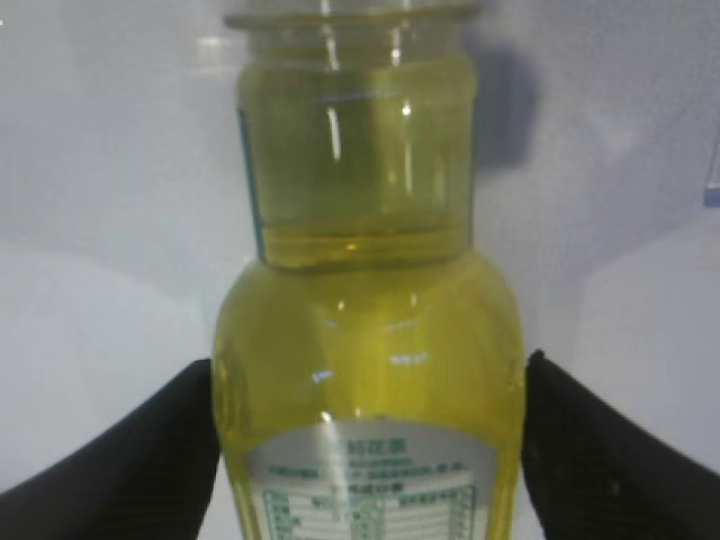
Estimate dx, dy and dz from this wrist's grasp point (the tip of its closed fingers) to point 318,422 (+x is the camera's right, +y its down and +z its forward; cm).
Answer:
(-0.9, -0.4, -3.2)

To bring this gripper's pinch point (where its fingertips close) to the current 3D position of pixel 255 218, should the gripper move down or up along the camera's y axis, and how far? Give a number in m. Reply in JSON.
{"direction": "up", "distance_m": 0.040}

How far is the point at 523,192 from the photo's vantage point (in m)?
0.135

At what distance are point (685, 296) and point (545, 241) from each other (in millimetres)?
43

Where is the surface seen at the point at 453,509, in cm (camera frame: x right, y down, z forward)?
(1.6, 4.5, 9.7)

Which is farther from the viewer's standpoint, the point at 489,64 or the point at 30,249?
the point at 30,249

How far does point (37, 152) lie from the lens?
0.430 feet

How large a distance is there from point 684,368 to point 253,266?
125 millimetres

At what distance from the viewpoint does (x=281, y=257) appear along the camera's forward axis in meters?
0.132

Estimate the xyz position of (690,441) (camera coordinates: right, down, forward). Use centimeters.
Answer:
(10.3, 5.9, 17.4)

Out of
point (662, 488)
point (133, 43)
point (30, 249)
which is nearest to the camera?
point (662, 488)

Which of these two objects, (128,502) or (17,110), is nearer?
(128,502)

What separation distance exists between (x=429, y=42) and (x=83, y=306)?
113mm

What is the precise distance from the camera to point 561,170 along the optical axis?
0.433 ft

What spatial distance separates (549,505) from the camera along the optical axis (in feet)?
0.340

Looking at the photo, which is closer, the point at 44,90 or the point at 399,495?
the point at 399,495

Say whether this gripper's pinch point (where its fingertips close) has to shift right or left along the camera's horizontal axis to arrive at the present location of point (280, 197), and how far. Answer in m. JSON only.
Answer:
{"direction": "left", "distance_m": 0.021}

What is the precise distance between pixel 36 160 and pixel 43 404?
3.15 inches

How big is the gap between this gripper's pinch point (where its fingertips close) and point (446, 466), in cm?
3.1

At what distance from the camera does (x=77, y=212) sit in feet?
0.454

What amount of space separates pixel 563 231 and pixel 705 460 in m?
0.101

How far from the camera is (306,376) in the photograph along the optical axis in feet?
0.295

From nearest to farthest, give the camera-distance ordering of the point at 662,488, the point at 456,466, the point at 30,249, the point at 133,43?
1. the point at 662,488
2. the point at 456,466
3. the point at 133,43
4. the point at 30,249

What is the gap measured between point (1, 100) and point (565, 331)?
5.95 inches

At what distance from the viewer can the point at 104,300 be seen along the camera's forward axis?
0.151m

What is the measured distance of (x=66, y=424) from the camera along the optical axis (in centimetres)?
17.4

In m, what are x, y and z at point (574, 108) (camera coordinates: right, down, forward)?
(0.048, -0.032, 0.125)
